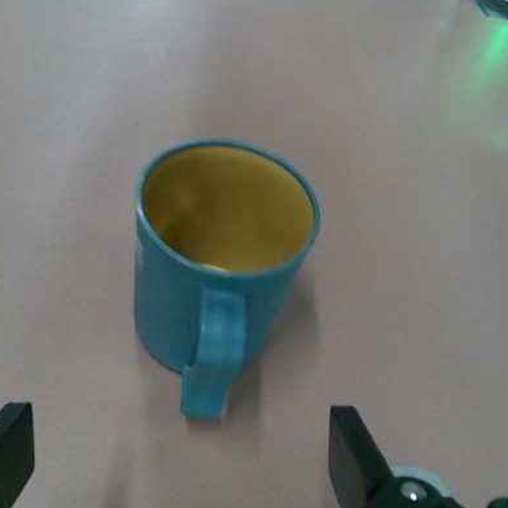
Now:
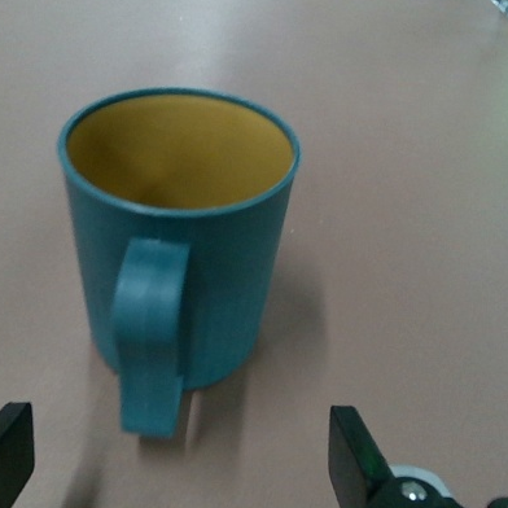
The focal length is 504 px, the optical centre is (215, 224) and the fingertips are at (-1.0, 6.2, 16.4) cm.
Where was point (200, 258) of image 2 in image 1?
[251, 300]
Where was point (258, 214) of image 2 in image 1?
[293, 269]
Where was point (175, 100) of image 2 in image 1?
[216, 151]
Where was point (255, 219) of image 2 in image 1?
[290, 272]
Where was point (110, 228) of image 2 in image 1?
[183, 280]
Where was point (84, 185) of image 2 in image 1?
[161, 245]
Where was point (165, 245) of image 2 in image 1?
[229, 295]
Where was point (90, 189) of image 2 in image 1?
[167, 250]
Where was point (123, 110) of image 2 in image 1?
[177, 161]
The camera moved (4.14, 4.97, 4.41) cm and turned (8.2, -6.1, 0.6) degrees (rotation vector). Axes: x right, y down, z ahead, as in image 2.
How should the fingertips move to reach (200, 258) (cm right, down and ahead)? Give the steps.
Match in image 1: (251, 300)
Lens distortion: small
Without the rotation = (251, 300) rotated by (-8.2, 6.1, -0.6) degrees = (309, 377)
Shift in y = 377 - 258 = 119 px
Pixels from centre = 377 - 224 = 153 px
Depth = (focal length · move down - pixels from centre · move ahead) / shift = (504 · 4.97 - 153 · 4.41) / 119 = (2504.88 - 674.73) / 119 = 1830.15 / 119 = 15.4 cm
Right of the camera = (x - centre x) · depth / focal length = (200 - 215) · 15.4 / 504 = -0.5 cm
Down from the camera = (y - centre y) · depth / focal length = (258 - 224) · 15.4 / 504 = 1.0 cm
From the fingertips = (right, down, depth) - fingertips = (-0.5, 1.0, 15.4) - (-1.0, 6.2, 16.4) = (0.5, -5.2, -1.0) cm
Between the fingers? no
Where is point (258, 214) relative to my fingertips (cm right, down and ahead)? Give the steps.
Match in image 1: (293, 269)
Lens distortion: small
Without the rotation = (293, 269) rotated by (-8.2, 6.1, -0.6) degrees = (353, 344)
Shift in y = 344 - 214 = 130 px
Pixels from centre = 344 - 224 = 120 px
Depth = (focal length · move down - pixels from centre · move ahead) / shift = (504 · 4.97 - 120 · 4.41) / 130 = (2504.88 - 529.2) / 130 = 1975.68 / 130 = 15.2 cm
Right of the camera = (x - centre x) · depth / focal length = (258 - 215) · 15.2 / 504 = 1.3 cm
Down from the camera = (y - centre y) · depth / focal length = (214 - 224) · 15.2 / 504 = -0.3 cm
From the fingertips = (right, down, depth) - fingertips = (1.3, -0.3, 15.2) - (-1.0, 6.2, 16.4) = (2.3, -6.5, -1.2) cm
Between the fingers? no
